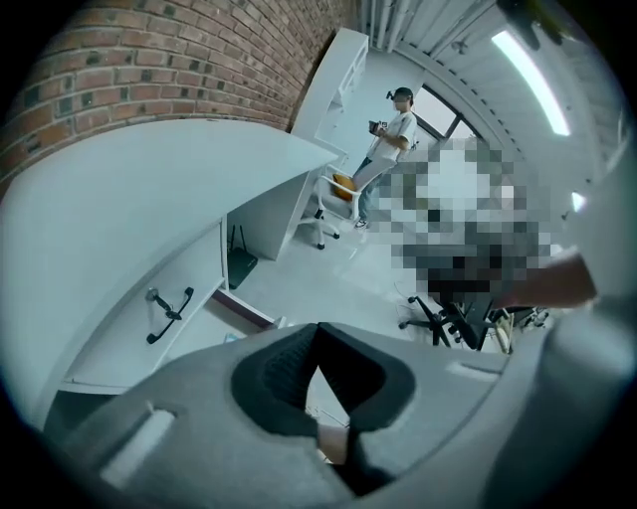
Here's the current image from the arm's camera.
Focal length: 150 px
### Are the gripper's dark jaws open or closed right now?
The gripper looks partly open, with a gap between its jaws.

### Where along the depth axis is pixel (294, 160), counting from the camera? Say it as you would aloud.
three hundred fifty-one millimetres

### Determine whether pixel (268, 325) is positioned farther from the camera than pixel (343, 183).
no

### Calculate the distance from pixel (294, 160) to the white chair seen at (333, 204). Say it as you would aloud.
seven hundred forty-nine millimetres

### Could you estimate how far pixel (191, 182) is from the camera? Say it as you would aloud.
one hundred thirty-five millimetres

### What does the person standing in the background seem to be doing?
Holding a dark device in their hands

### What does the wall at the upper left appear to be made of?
Reddish-brown bricks

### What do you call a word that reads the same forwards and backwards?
A palindrome

